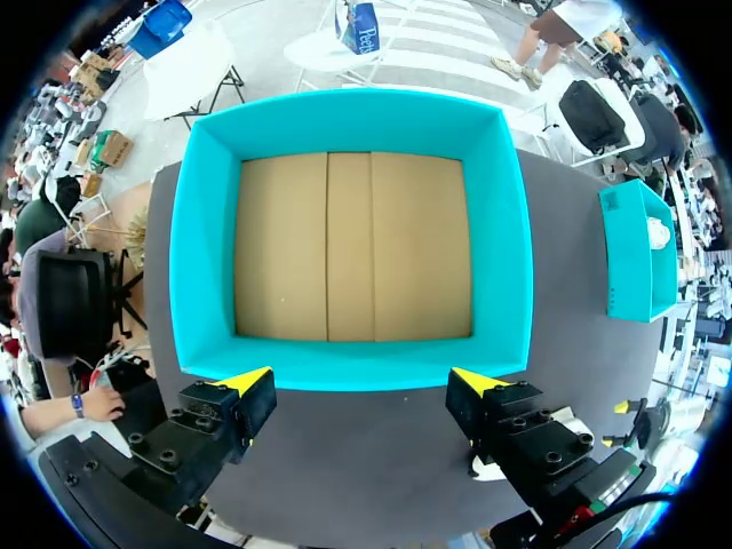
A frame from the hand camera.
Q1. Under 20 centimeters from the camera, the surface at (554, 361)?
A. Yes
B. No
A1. B. No

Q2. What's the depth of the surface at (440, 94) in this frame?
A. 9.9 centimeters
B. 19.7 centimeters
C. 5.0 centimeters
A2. B. 19.7 centimeters

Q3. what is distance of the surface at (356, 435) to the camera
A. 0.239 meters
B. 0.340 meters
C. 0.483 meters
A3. B. 0.340 meters

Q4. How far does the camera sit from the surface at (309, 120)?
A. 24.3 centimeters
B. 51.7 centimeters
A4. A. 24.3 centimeters

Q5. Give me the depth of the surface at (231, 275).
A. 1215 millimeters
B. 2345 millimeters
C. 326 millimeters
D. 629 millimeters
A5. C. 326 millimeters

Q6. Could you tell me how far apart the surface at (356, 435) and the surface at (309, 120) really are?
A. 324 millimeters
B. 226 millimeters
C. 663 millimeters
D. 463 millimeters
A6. D. 463 millimeters

